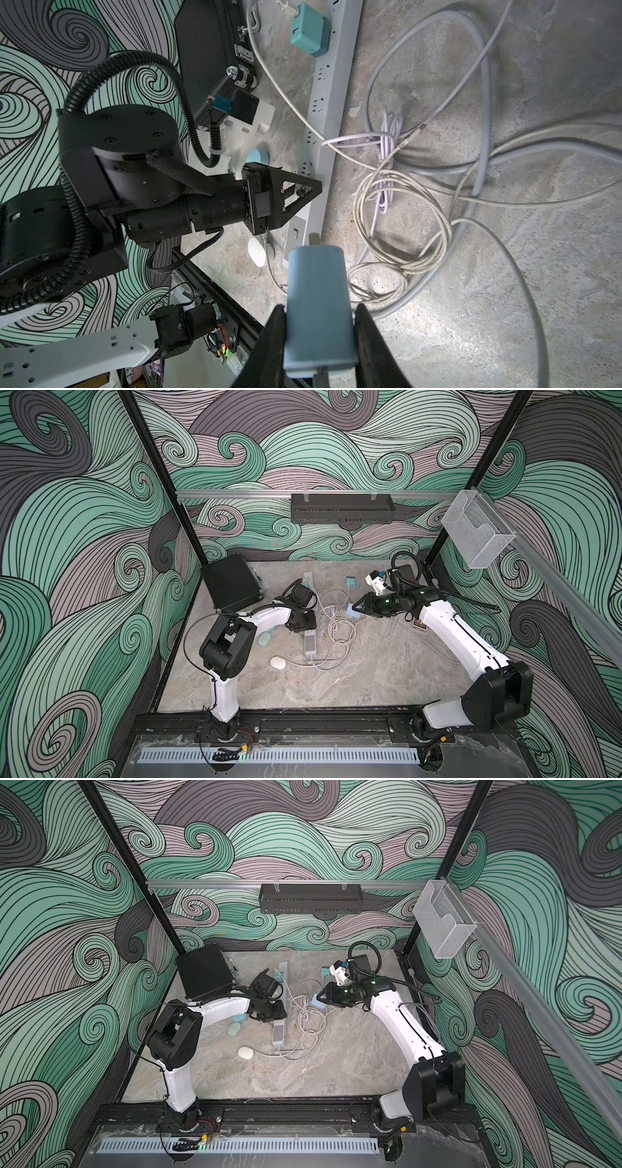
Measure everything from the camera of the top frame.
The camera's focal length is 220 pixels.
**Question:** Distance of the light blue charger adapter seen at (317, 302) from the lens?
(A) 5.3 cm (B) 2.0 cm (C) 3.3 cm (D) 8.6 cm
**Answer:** (D) 8.6 cm

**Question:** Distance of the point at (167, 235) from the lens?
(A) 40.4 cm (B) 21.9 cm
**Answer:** (B) 21.9 cm

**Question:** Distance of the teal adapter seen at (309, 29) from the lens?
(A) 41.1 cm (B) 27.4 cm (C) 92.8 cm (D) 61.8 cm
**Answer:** (B) 27.4 cm

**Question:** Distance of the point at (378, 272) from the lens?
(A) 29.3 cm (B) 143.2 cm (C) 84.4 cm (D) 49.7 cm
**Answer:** (A) 29.3 cm

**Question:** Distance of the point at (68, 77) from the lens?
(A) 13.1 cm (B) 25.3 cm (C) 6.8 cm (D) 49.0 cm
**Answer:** (D) 49.0 cm

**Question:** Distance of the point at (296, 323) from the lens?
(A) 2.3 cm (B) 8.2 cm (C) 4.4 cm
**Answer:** (B) 8.2 cm

